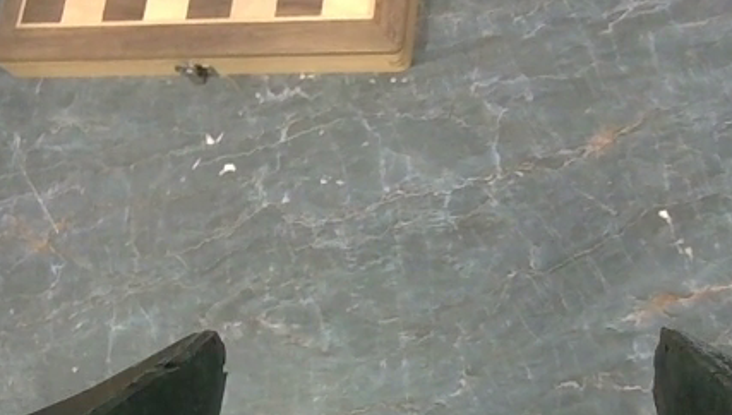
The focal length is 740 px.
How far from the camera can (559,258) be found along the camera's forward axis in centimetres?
40.7

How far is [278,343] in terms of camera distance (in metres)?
0.437

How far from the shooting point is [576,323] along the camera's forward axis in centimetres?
39.3

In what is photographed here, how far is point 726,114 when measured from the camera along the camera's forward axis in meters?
0.407

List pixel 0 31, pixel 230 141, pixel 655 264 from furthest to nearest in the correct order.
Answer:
pixel 0 31 > pixel 230 141 > pixel 655 264

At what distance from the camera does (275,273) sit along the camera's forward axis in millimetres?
451

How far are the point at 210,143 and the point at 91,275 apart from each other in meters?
0.112

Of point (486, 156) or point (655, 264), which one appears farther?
point (486, 156)

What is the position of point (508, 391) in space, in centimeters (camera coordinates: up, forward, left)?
(-10.0, 39.1, -7.8)

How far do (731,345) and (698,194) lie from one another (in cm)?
8.5

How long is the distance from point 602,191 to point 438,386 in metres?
0.145

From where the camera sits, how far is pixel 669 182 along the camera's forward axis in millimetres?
404

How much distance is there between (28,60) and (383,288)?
0.962ft

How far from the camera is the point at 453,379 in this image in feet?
1.318

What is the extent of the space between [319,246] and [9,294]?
0.687ft

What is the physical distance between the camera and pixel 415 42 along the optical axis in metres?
0.476

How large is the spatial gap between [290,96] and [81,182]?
0.151 m

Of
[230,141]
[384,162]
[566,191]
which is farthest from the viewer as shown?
[230,141]

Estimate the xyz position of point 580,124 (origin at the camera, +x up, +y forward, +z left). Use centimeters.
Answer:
(4.9, 42.9, -12.7)

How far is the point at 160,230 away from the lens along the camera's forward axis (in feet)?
1.583

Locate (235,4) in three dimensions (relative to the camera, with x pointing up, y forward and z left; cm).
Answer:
(12.8, 49.2, 8.1)

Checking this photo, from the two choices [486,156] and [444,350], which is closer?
[444,350]

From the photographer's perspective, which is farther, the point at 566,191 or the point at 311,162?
the point at 311,162
